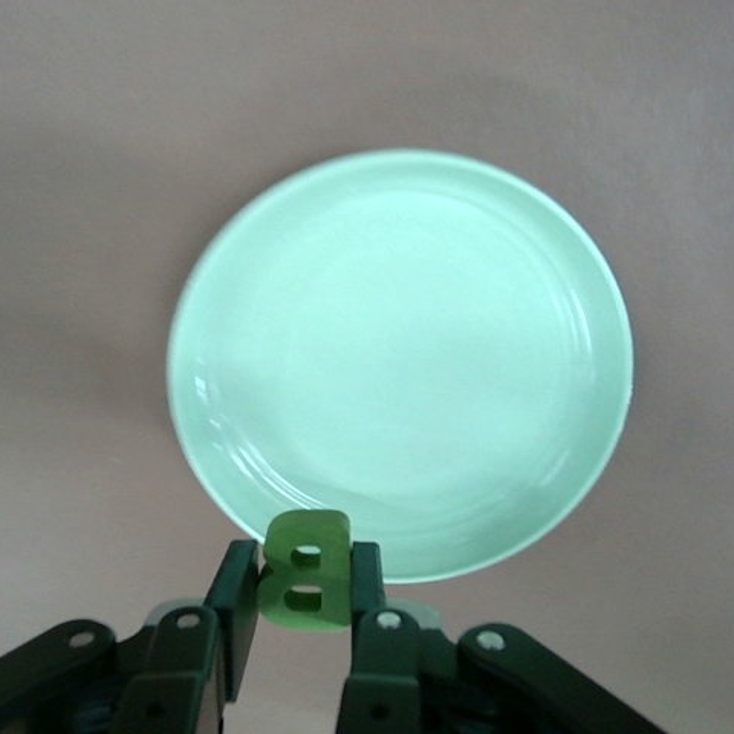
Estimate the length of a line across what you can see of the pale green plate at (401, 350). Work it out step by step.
Real span: about 19.3 cm
Opposite edges: (185, 290), (620, 432)
Span in pixels = sqrt((620 - 185)^2 + (432 - 290)^2) = 458 px
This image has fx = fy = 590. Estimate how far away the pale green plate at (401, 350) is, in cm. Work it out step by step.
Depth = focal length * real span / span in pixels = 590 * 19.3 / 458 = 24.9 cm
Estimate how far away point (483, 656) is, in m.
0.10
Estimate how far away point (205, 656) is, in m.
0.10
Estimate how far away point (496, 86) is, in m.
0.24
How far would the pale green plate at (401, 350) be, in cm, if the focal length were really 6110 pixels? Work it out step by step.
Depth = focal length * real span / span in pixels = 6110 * 19.3 / 458 = 257.5 cm
